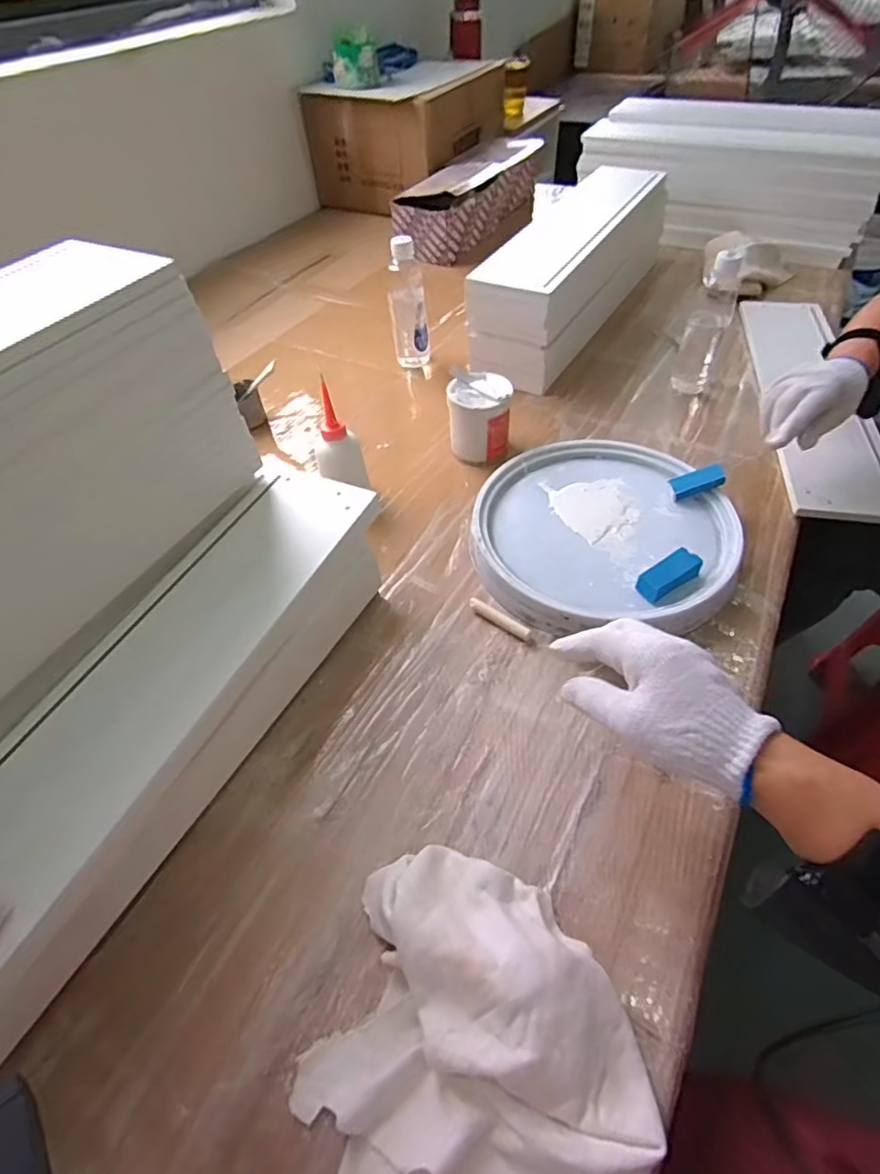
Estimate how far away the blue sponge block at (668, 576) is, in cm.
60.3
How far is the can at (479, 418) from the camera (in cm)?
77.8
